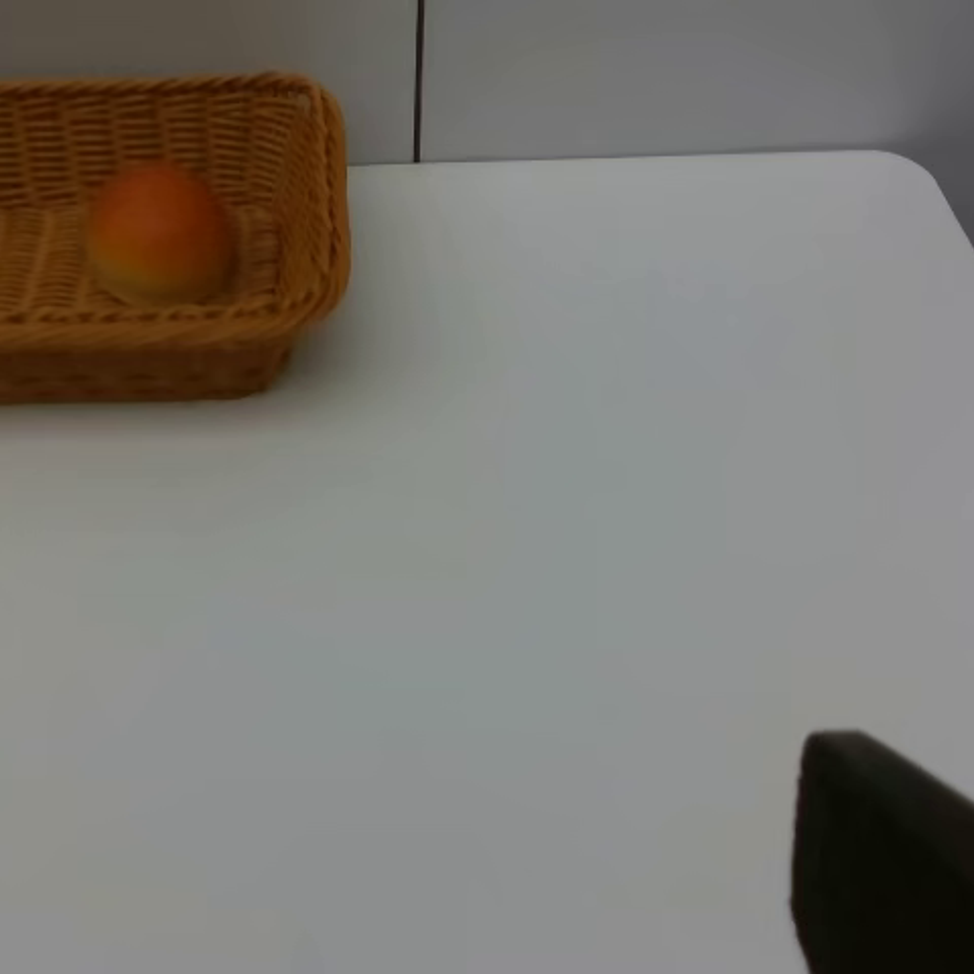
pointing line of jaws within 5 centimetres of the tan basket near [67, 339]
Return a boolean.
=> false
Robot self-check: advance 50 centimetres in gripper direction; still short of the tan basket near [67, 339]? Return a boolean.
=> false
